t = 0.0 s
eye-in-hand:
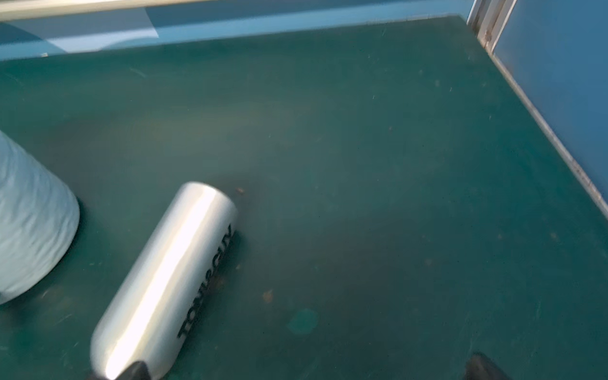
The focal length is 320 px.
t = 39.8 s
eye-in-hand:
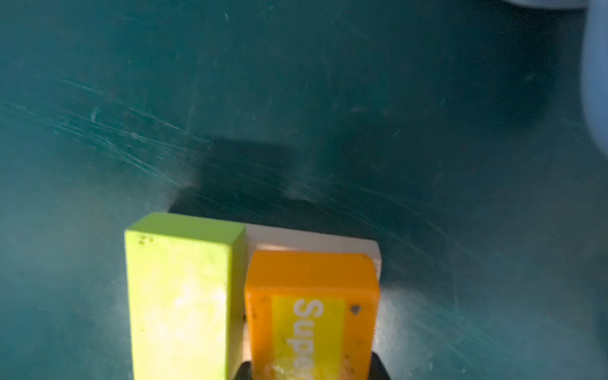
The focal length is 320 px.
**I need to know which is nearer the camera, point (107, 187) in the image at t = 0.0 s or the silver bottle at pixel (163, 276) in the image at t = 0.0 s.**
the silver bottle at pixel (163, 276) in the image at t = 0.0 s

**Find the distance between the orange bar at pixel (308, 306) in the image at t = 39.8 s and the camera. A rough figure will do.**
about 3 inches

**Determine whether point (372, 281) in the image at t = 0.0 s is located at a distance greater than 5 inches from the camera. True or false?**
true

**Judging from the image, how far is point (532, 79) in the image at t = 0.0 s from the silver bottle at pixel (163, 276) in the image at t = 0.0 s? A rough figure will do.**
about 16 inches

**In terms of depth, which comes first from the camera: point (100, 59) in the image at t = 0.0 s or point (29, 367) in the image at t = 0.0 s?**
point (29, 367) in the image at t = 0.0 s

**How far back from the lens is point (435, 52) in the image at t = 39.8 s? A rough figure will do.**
about 4 inches

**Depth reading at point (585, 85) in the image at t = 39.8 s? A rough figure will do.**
about 3 inches

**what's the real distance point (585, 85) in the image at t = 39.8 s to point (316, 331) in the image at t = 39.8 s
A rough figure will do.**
about 3 inches

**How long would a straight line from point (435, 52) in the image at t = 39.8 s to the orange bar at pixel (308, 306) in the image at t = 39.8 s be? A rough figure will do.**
about 3 inches

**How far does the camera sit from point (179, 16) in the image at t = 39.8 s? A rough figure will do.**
about 4 inches

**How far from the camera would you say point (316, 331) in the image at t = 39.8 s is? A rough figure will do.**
about 3 inches

